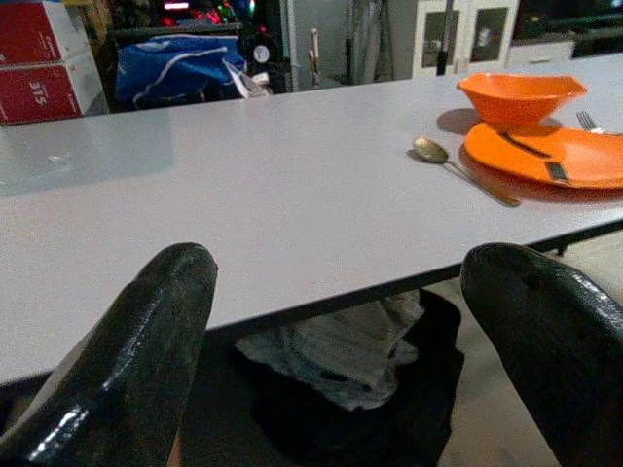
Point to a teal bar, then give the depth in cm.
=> This photo doesn't show any teal bar.
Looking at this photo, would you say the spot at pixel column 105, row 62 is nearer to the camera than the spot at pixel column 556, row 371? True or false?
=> False.
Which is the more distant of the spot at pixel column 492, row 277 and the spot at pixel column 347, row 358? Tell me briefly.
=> My answer is the spot at pixel column 347, row 358.
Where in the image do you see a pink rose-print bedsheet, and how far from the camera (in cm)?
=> I don't see the pink rose-print bedsheet anywhere in the frame.
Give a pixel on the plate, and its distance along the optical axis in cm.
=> column 545, row 156, 49.1 centimeters
